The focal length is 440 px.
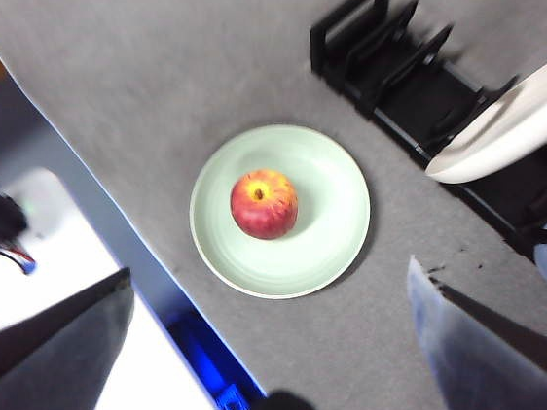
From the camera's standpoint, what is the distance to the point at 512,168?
0.492m

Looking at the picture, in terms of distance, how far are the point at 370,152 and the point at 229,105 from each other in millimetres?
188

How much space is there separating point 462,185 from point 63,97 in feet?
1.677

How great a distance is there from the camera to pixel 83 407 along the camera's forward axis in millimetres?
103

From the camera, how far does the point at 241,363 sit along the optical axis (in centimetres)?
45.9

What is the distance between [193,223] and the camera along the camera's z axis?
0.483 meters

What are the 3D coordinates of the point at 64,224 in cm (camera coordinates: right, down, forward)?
(-24.9, 2.4, 52.6)

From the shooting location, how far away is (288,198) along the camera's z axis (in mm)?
445

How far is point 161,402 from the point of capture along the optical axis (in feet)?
1.498

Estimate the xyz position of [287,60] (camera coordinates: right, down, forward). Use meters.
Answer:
(0.019, -0.190, 0.573)

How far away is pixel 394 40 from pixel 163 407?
502mm

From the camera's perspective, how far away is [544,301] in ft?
1.482

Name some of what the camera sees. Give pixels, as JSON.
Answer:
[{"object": "rack", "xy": [394, 70]}]

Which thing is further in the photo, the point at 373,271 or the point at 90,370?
the point at 373,271

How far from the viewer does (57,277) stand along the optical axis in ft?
1.659

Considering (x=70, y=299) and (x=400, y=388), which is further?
(x=400, y=388)

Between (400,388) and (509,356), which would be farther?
(400,388)

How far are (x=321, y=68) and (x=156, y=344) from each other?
0.375m
